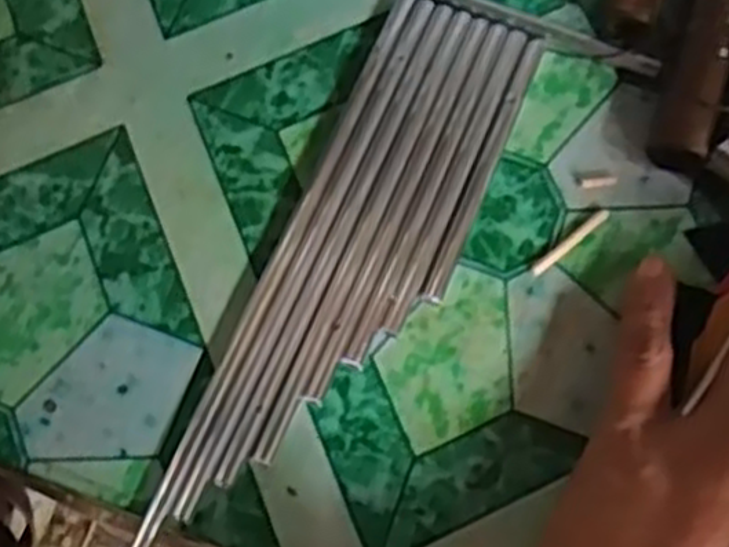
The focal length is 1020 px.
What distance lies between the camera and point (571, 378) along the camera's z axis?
31.3 centimetres

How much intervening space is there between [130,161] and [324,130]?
0.210ft

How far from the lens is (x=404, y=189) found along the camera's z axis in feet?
1.062

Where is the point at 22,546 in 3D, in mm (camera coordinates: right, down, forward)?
(-249, 199, 720)

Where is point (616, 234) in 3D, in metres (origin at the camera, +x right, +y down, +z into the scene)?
(0.079, -0.012, 0.331)

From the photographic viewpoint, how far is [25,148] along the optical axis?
1.050 feet

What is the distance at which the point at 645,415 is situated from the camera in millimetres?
289

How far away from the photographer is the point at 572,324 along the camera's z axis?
1.048 feet

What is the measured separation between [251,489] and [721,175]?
175mm

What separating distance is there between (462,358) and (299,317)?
51 millimetres

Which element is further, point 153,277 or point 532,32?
point 532,32

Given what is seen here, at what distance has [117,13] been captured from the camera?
0.339 meters

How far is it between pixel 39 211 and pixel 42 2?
7.7 centimetres

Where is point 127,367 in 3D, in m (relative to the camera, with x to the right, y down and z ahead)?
(-0.071, 0.028, 0.302)

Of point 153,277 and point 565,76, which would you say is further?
point 565,76

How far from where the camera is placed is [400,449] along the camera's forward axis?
30.3 cm

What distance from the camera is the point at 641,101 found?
34.6 cm

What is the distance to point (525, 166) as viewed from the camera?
0.336 m

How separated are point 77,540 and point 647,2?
675mm

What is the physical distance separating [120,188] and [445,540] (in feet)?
0.483
